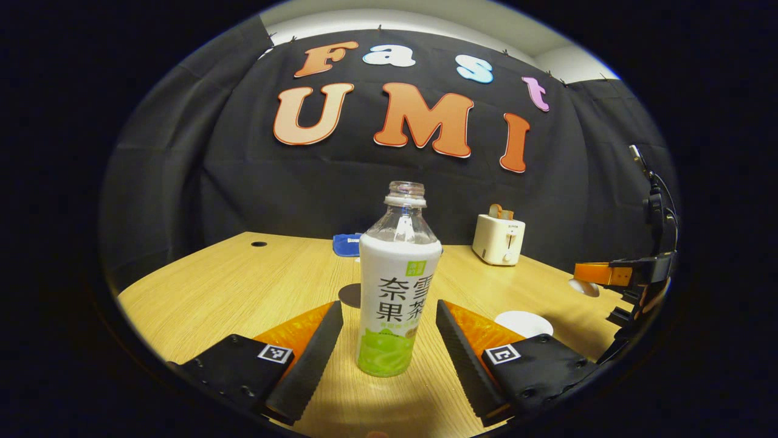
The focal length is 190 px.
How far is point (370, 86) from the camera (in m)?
0.560
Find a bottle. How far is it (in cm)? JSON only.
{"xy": [401, 248], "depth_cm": 11.5}
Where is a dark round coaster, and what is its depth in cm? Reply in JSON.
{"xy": [349, 294], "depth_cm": 36.1}
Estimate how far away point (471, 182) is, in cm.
71.7
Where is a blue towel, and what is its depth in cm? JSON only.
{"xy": [344, 241], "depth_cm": 65.9}
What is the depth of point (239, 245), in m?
0.533
